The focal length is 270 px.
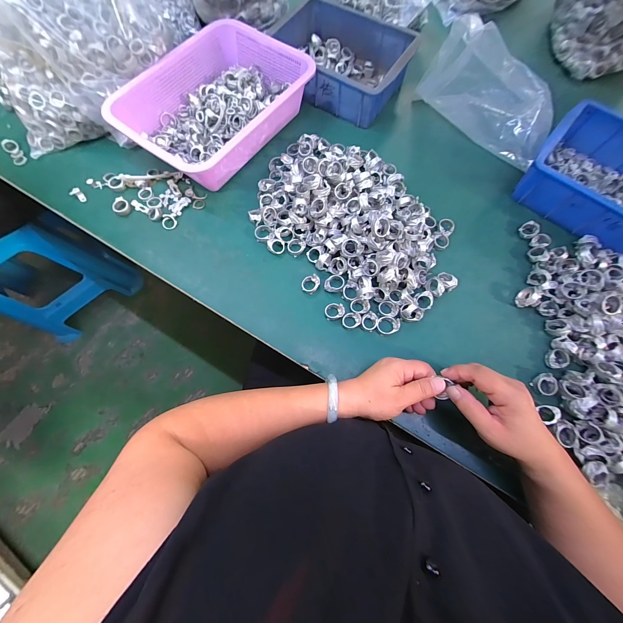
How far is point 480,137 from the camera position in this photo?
0.477 metres

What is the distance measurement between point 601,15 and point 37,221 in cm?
134.9

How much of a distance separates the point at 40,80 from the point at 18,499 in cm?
126.9

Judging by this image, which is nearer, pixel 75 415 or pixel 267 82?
pixel 267 82

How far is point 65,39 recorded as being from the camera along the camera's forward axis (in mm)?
406

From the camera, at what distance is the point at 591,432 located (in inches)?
13.49

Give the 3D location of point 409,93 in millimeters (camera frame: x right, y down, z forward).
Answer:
(195, -434, 535)

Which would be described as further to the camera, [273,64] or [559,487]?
[273,64]

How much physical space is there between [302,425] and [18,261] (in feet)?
4.822

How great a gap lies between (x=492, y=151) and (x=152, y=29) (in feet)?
1.963

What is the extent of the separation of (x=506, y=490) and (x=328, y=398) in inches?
10.08

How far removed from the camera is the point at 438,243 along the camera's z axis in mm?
424

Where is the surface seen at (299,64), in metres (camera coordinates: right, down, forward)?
(-0.021, -0.421, 0.458)

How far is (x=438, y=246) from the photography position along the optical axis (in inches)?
16.52

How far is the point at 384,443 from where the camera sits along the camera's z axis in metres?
0.252

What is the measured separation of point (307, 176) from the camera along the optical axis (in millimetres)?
407

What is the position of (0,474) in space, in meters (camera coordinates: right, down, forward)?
(-1.114, 0.583, 0.963)

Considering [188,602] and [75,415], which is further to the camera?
[75,415]

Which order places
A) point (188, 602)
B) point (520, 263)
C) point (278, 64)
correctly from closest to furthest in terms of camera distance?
point (188, 602)
point (520, 263)
point (278, 64)

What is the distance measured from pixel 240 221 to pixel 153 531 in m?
0.400

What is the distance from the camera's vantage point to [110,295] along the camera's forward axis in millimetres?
1187

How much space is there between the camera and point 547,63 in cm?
53.4

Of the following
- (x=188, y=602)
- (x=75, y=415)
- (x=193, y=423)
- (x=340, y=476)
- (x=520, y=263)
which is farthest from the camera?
(x=75, y=415)
